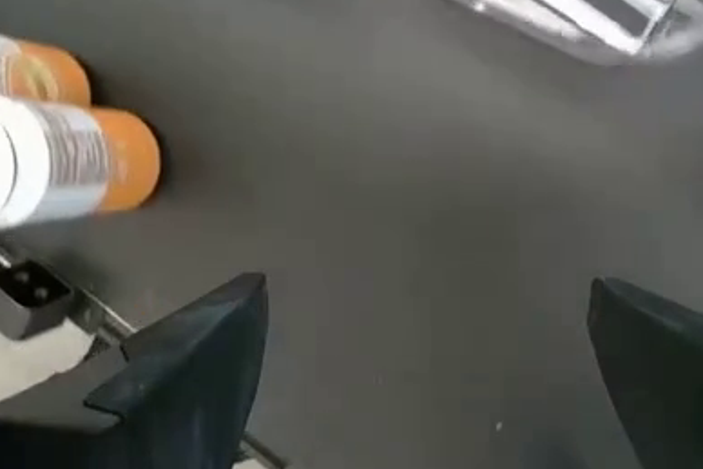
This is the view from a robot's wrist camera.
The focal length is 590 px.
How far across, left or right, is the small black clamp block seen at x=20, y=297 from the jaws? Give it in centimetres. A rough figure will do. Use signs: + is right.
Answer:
-24
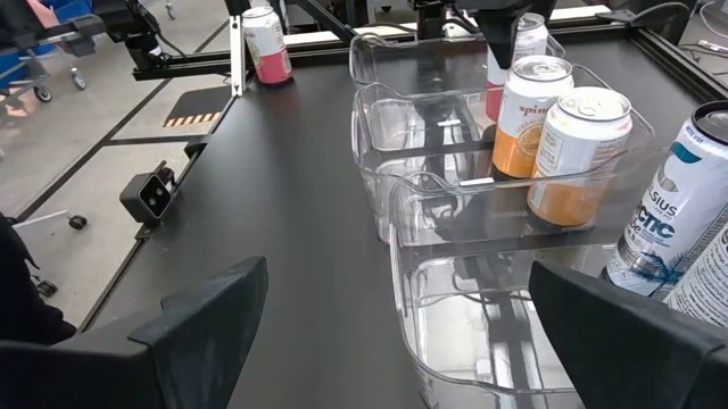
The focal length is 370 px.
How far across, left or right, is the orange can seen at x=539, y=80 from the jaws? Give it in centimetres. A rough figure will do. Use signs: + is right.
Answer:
+15
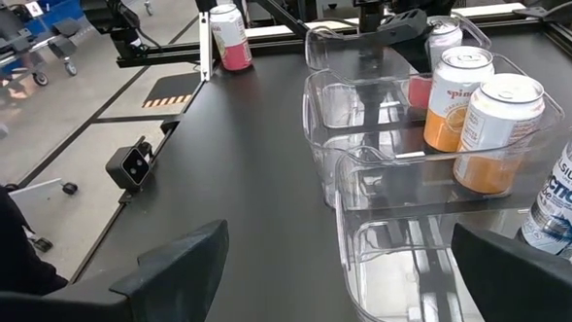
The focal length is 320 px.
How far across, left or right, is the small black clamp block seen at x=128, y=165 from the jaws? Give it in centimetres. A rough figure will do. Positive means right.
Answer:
-27
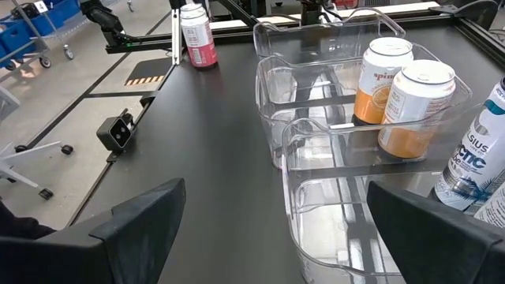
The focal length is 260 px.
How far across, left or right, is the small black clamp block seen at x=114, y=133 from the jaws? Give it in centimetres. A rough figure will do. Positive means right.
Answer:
-25
